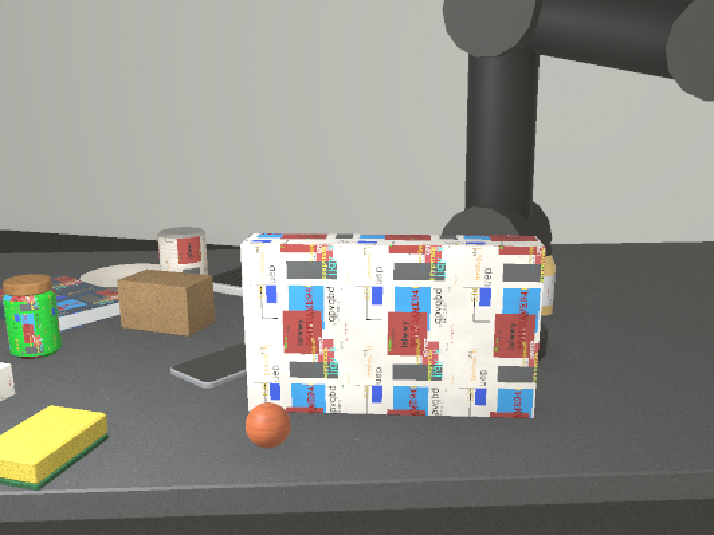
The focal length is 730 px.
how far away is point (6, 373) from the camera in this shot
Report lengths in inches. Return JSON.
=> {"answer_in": 31.1}
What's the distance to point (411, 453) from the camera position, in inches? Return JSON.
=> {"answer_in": 26.5}
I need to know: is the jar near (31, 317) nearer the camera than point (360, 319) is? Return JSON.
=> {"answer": false}
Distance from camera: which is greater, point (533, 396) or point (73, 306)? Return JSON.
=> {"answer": "point (73, 306)"}
